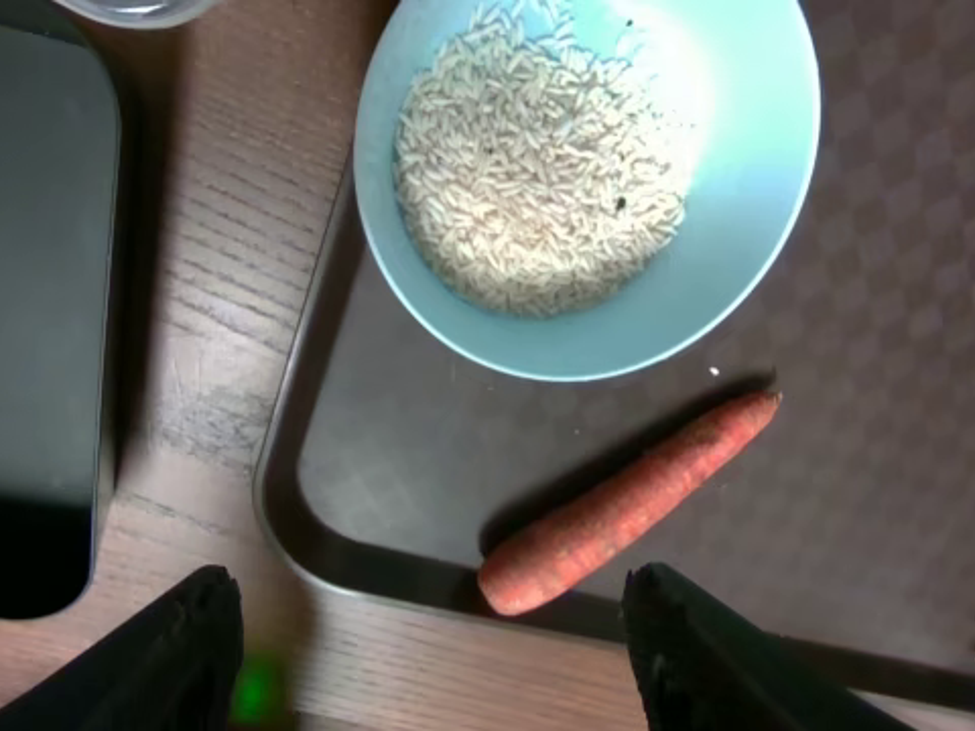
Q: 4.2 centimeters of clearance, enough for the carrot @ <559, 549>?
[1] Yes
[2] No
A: 1
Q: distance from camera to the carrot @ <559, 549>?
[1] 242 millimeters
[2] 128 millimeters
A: 1
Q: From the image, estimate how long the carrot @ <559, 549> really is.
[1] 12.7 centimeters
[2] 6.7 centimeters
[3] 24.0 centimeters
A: 1
